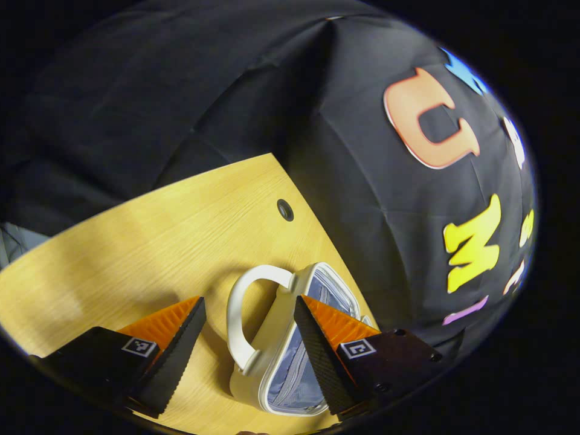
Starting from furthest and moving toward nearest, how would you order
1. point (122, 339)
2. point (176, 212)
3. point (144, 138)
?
point (144, 138) → point (176, 212) → point (122, 339)

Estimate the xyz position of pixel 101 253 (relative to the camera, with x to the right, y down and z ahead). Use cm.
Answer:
(-13.2, 3.0, 8.3)

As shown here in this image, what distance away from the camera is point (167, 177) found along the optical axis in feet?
1.66

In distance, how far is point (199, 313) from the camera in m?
0.11

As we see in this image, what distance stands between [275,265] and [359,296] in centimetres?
44.9

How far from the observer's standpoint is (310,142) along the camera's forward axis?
0.44 meters

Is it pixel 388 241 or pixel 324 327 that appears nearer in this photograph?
pixel 324 327

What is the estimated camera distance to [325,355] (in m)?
0.07

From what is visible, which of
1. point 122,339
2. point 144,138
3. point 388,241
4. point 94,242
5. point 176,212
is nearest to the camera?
point 122,339

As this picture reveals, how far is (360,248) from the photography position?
52.9 centimetres

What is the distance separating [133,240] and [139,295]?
0.05 m

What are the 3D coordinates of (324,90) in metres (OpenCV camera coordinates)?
(0.101, -0.350, 0.368)

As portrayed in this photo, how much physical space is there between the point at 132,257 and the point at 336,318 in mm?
155

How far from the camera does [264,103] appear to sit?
0.41m

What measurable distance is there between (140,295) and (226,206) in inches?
6.34

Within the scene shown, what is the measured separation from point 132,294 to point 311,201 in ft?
1.53

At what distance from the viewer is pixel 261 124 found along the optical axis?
0.45m

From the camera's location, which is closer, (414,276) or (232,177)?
(232,177)

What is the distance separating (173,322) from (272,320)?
0.360ft

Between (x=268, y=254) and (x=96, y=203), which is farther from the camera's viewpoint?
(x=96, y=203)

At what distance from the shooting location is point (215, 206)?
0.22 meters

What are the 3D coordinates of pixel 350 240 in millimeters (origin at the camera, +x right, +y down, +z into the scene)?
(176, 74, 528)

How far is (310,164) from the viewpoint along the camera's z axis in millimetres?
467
